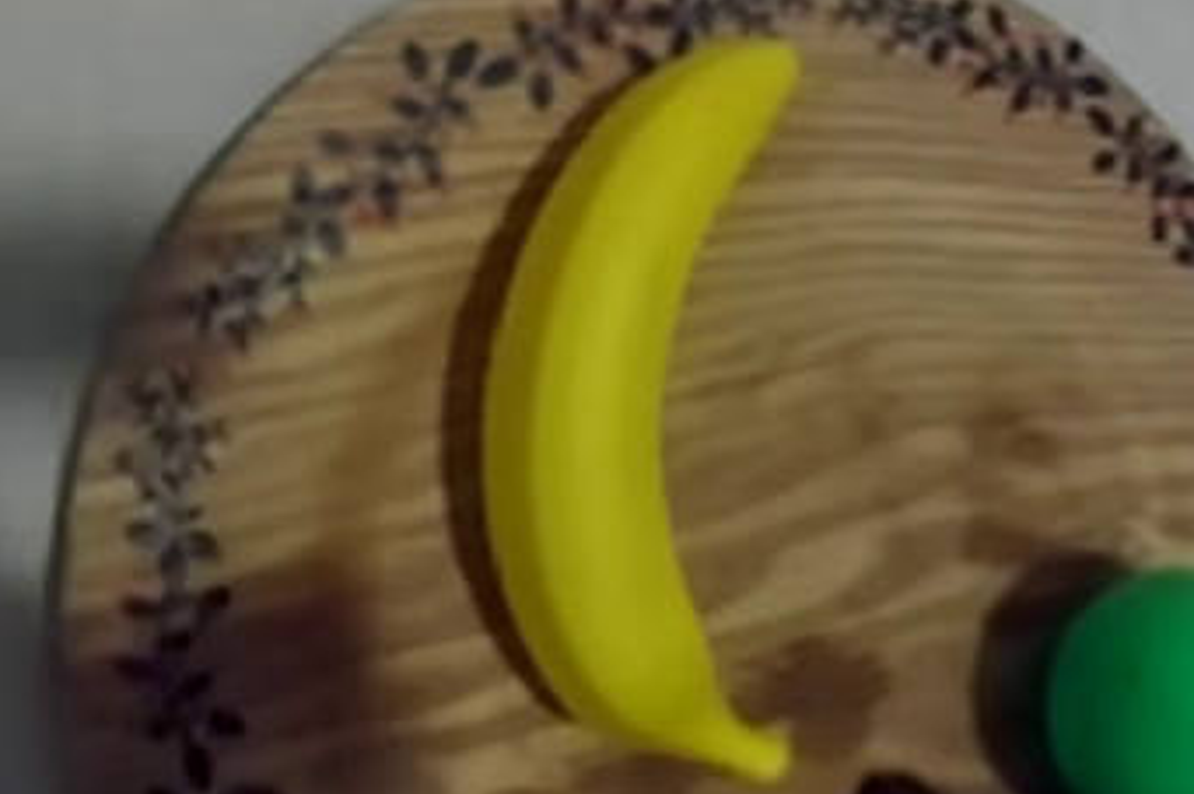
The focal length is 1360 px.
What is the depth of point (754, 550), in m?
0.309
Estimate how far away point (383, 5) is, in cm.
28.1
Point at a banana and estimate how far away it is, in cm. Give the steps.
Position in the image: (582, 536)
Endpoints: (633, 744), (643, 83)
Span in pixels = sqrt((643 - 633)^2 + (744 - 83)^2) = 661 px
Real span: about 13.6 cm
Depth = focal length * real span / span in pixels = 1360 * 13.6 / 661 = 28.0 cm
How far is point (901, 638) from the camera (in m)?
0.321
